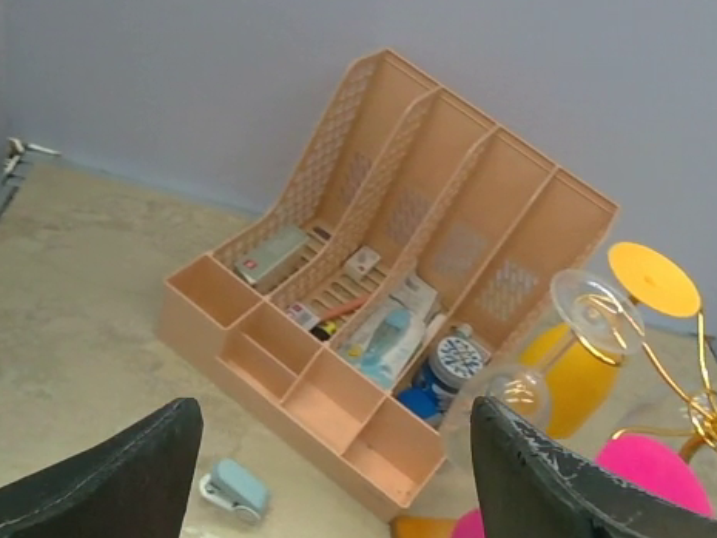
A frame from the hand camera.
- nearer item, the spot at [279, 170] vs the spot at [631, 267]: The spot at [631, 267]
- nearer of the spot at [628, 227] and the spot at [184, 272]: The spot at [184, 272]
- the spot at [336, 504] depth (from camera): 23.2 inches
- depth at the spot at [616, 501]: 3.2 inches
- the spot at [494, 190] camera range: 28.2 inches
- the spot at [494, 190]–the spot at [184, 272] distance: 14.4 inches
